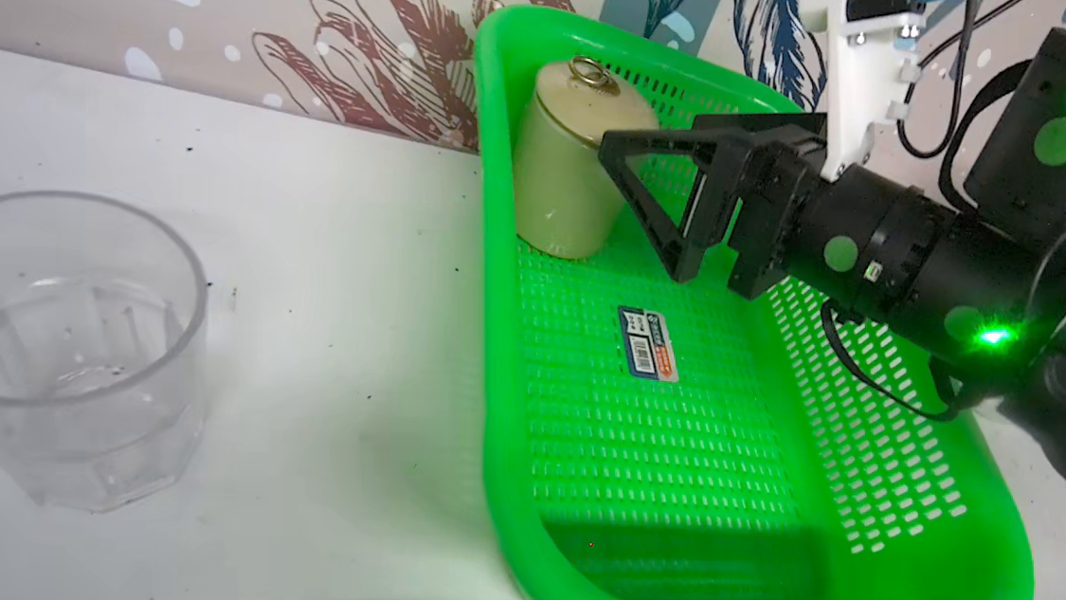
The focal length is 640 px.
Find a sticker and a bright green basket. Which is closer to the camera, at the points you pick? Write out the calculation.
Sticker: at (642, 326), depth ~ 42.2 cm
Bright green basket: at (737, 512), depth ~ 36.9 cm
Depths: 36.9 < 42.2
Answer: bright green basket
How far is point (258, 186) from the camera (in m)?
0.369
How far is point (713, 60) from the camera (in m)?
0.496
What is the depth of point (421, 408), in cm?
33.3
